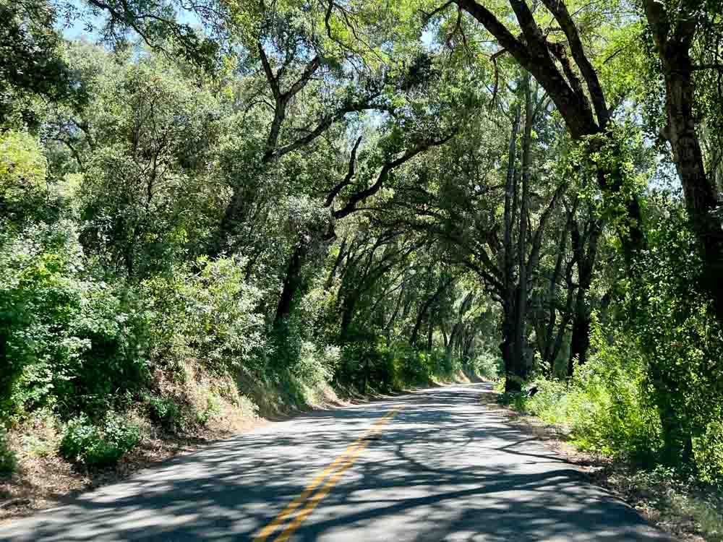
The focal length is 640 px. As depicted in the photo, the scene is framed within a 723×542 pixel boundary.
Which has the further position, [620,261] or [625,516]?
[620,261]

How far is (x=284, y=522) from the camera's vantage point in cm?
659

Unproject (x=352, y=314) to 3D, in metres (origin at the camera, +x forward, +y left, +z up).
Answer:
(39.72, 0.56, -2.73)

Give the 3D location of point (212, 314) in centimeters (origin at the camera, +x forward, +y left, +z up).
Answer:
(1644, 385, -113)

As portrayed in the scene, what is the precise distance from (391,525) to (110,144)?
1456 cm

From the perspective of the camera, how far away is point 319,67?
22359 millimetres

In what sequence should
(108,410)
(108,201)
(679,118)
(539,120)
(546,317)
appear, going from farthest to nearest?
(546,317), (539,120), (108,201), (108,410), (679,118)

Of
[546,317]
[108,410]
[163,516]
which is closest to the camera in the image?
[163,516]

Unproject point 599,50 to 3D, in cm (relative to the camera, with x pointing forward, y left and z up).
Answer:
(1669, -622, 579)

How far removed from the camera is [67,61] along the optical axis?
16766 mm

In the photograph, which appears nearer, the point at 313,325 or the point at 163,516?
the point at 163,516

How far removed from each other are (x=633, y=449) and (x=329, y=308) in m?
26.9

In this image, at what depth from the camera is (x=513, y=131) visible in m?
24.7

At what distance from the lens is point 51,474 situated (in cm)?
845

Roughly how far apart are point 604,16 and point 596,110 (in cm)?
606

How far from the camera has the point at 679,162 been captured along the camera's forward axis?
8680 millimetres

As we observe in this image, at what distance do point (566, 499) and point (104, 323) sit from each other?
726 centimetres

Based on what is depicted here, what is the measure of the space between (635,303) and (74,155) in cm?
2123

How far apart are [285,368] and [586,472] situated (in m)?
16.5

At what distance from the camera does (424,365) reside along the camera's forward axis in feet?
185

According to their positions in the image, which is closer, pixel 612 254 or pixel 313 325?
pixel 612 254

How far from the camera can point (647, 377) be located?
31.6 feet

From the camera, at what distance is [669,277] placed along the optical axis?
870cm
